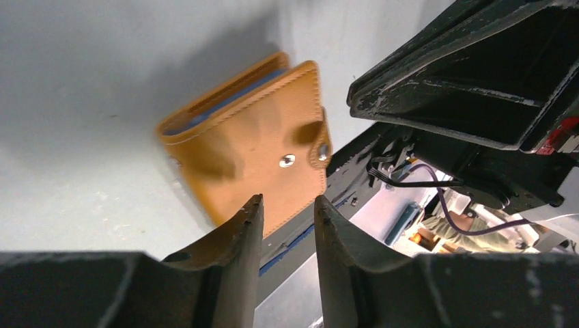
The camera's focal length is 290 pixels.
From the wallet at <246, 139>, in which camera directions and by how much does the tiny metal snap at <286, 162> lie? Left/right, up/down, forward/back please. Round it.
right 2 cm, down 1 cm, forward 3 cm
Hey, quick question: would the wallet be too wide for the gripper if the fingers open to 10 cm?
no
